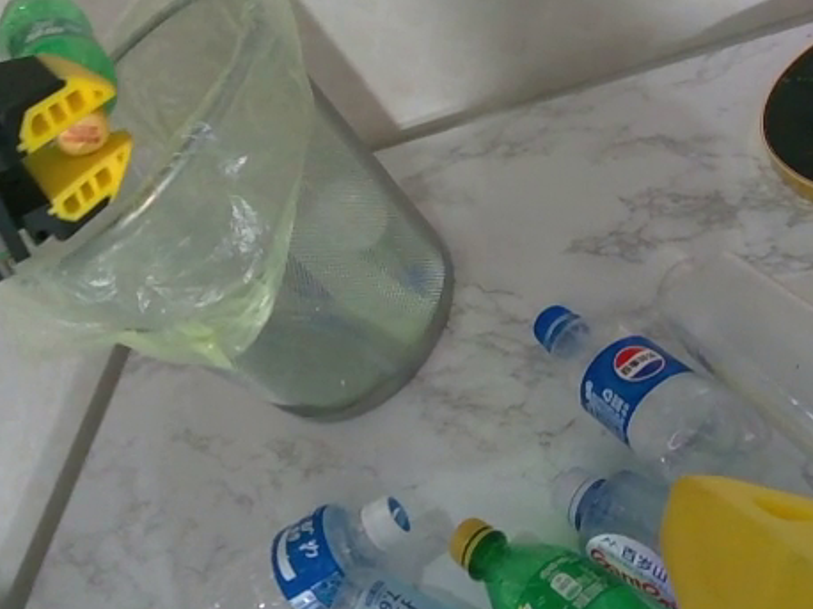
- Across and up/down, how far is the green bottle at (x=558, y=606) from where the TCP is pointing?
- 118 mm to the right, 238 mm down
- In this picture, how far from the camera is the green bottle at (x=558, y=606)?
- About 345 mm
